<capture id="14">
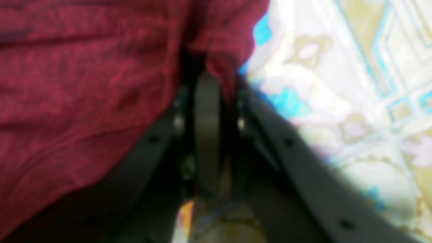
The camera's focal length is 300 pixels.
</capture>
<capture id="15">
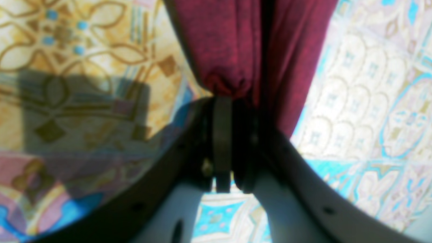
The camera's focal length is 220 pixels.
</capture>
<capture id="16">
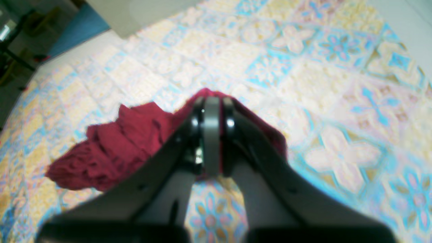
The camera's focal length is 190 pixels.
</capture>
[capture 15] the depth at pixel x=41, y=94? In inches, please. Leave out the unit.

3.4

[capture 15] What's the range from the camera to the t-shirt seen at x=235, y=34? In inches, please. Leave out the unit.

3.6

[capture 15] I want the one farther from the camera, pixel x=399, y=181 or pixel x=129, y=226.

pixel x=399, y=181

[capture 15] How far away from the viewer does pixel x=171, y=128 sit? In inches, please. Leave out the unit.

4.3

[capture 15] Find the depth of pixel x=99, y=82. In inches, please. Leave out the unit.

3.6

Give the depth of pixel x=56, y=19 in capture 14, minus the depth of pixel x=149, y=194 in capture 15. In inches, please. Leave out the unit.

2.1

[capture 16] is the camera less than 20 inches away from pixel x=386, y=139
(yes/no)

Yes.

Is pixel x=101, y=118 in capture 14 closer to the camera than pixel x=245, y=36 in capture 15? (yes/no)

No.

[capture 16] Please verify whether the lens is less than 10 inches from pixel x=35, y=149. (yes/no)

No.

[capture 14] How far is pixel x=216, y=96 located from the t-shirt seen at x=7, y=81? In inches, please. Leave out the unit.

3.5

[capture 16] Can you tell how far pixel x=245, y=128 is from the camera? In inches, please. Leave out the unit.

3.6

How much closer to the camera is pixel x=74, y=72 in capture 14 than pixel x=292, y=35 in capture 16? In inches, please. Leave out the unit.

10.6

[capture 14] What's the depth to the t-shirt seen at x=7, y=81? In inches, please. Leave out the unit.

4.8

